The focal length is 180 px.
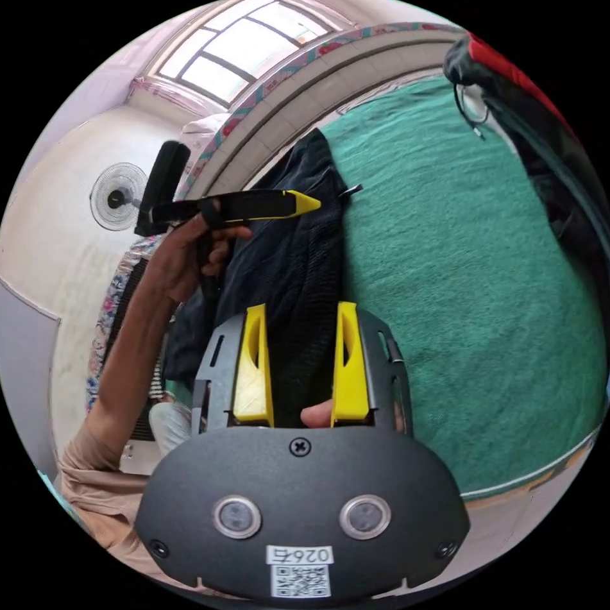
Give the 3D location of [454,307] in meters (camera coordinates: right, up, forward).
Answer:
(0.113, -0.001, 0.109)

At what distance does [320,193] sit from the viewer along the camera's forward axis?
234mm

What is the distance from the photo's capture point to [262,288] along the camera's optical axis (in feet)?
0.914

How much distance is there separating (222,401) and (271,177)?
54.3 cm

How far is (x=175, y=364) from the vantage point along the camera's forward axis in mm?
369

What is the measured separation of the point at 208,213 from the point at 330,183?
0.571 ft

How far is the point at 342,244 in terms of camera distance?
0.643ft

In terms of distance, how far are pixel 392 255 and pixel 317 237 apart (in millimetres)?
89

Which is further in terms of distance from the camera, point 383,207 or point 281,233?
point 281,233

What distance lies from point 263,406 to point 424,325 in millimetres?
126

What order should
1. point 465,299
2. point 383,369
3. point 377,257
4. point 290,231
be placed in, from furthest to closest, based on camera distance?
point 290,231 > point 377,257 > point 465,299 > point 383,369

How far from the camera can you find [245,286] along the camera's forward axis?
0.319 metres

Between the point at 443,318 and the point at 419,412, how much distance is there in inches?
2.83

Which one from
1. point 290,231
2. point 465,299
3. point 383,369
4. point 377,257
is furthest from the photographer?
point 290,231

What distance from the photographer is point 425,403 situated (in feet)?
0.330

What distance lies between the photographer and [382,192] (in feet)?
0.617

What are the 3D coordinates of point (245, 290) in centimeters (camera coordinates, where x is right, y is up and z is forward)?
(-10.6, 2.7, 31.3)

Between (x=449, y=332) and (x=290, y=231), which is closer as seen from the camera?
(x=449, y=332)

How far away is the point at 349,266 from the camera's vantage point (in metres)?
0.187

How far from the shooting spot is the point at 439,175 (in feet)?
0.466

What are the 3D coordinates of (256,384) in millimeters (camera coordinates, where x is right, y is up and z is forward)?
(-20, -33, 68)

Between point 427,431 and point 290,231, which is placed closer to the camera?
point 427,431

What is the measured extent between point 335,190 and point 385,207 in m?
0.080
